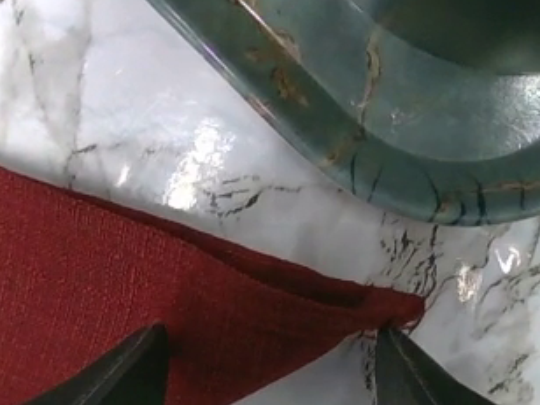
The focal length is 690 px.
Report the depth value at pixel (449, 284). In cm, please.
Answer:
It's 15.6 cm away.
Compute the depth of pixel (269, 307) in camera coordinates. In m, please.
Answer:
Pixel (269, 307) sits about 0.155 m away.
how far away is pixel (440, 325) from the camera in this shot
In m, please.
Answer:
Roughly 0.157 m.
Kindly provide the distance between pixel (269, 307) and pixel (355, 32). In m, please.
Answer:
I get 0.063 m.
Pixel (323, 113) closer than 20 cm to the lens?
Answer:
Yes
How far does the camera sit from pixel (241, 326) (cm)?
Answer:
Around 15.8 cm.
